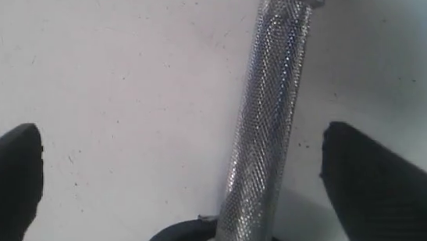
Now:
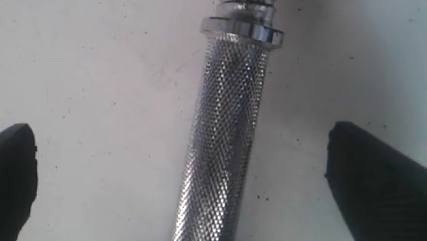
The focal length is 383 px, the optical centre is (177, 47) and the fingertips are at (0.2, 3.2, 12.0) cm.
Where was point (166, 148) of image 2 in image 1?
[216, 103]
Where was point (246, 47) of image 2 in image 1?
[294, 3]
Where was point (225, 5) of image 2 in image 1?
out of view
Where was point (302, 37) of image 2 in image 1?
[339, 4]
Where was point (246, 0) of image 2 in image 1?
out of view
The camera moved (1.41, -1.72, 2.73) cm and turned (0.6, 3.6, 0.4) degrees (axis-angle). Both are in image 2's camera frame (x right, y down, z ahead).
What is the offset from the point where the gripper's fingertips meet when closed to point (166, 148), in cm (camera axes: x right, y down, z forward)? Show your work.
Match in image 1: (216, 103)
Lens distortion: small
Without the rotation = (216, 103) rotated by (-0.6, -3.6, -0.4) degrees = (192, 107)
Disparity in y = 107 - 148 = -41 px
Pixels from centre = 107 - 47 = 60 px
Depth = (focal length · move down - pixels from centre · move ahead) / disparity = (383 · (-1.72) - 60 · 2.73) / (-41) = (-658.76 - 163.8) / (-41) = -822.56 / (-41) = 20.1 cm
Right of the camera = (x - centre x) · depth / focal length = (166 - 177) · 20.1 / 383 = -0.6 cm
Down from the camera = (y - centre y) · depth / focal length = (148 - 47) · 20.1 / 383 = 5.3 cm
From the fingertips = (right, down, depth) - fingertips = (-0.6, 5.3, 20.1) - (0.2, 3.2, 12.0) = (-0.8, 2.1, 8.1) cm
Is that point where the fingertips would close? no
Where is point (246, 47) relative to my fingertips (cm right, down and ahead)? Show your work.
Match in image 1: (294, 3)
Lens distortion: small
Without the rotation = (294, 3) rotated by (-0.6, -3.6, -0.4) degrees = (268, 7)
Disparity in y = 7 - 47 = -40 px
Pixels from centre = 7 - 47 = -40 px
Depth = (focal length · move down - pixels from centre · move ahead) / disparity = (383 · (-1.72) - (-40) · 2.73) / (-40) = (-658.76 - (-109.2)) / (-40) = -549.56 / (-40) = 13.7 cm
Right of the camera = (x - centre x) · depth / focal length = (246 - 177) · 13.7 / 383 = 2.5 cm
Down from the camera = (y - centre y) · depth / focal length = (47 - 47) · 13.7 / 383 = 0.0 cm
From the fingertips = (right, down, depth) - fingertips = (2.5, 0.0, 13.7) - (0.2, 3.2, 12.0) = (2.3, -3.2, 1.7) cm
Is that point where the fingertips would close? no
